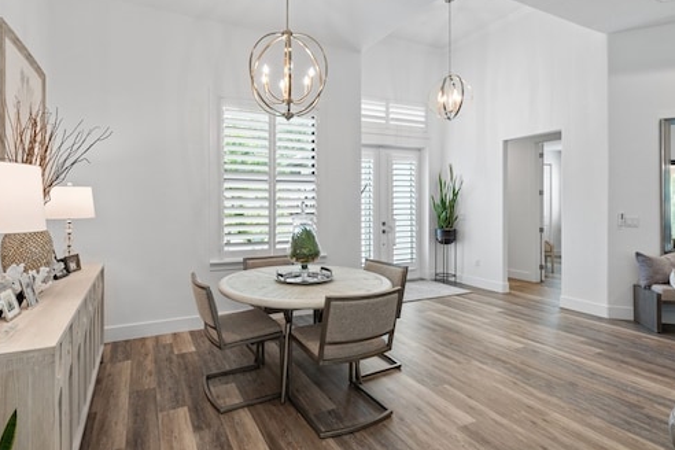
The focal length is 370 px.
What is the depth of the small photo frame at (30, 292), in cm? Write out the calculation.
Edges: (24, 272), (34, 305)
Physical size: about 16.7 cm
Apparent size = sqrt((34 - 24)^2 + (305 - 272)^2) = 34 px
Depth = focal length * physical size / apparent size = 370 * 16.7 / 34 = 181.7 cm
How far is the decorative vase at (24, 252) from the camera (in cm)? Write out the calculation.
Edges: (0, 250), (54, 250)
Physical size: about 30.2 cm
Apparent size = 54 - 0 = 54 px
Depth = focal length * physical size / apparent size = 370 * 30.2 / 54 = 206.9 cm
